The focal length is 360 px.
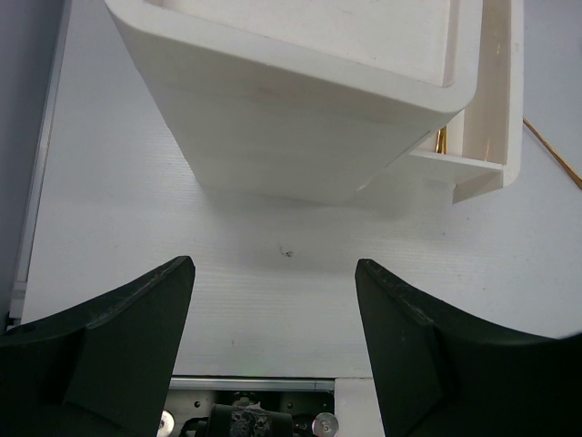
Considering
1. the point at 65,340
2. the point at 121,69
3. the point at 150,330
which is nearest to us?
the point at 65,340

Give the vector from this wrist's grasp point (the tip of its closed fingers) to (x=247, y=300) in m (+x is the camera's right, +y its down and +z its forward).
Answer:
(-0.038, 0.069, 0.250)

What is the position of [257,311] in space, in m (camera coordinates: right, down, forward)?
(-0.032, 0.098, 0.399)

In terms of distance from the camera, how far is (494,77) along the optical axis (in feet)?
1.070

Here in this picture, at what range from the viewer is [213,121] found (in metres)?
0.232

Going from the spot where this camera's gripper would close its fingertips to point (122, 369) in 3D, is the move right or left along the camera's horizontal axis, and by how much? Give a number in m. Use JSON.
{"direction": "left", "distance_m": 0.035}

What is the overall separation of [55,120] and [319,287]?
1.190 ft

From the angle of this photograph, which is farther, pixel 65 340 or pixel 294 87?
pixel 294 87

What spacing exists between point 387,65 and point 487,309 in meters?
0.355

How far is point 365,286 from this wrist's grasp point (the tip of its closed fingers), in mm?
39

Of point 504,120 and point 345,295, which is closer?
point 504,120

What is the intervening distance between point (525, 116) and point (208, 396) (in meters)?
0.533

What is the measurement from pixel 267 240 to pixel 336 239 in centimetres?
8.2

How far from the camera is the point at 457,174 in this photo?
31.5 centimetres

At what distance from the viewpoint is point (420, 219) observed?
437mm

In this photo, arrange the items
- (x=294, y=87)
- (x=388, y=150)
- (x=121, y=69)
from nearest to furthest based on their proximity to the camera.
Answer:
(x=294, y=87) < (x=388, y=150) < (x=121, y=69)

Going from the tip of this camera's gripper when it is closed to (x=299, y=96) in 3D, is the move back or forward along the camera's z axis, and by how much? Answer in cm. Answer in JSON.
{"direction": "forward", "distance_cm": 4.0}

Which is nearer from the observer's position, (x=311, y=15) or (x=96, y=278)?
(x=311, y=15)

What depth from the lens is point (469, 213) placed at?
1.460ft

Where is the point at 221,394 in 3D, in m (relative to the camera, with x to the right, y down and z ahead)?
(-0.070, 0.183, 0.380)

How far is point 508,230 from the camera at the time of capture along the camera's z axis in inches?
17.60

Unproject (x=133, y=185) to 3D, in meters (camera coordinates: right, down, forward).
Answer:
(-0.176, -0.045, 0.406)

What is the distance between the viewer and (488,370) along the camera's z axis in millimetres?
54

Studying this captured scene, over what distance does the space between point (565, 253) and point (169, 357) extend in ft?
1.694

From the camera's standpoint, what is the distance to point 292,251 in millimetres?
414

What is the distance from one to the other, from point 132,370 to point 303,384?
34.0cm

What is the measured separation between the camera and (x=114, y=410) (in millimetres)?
82
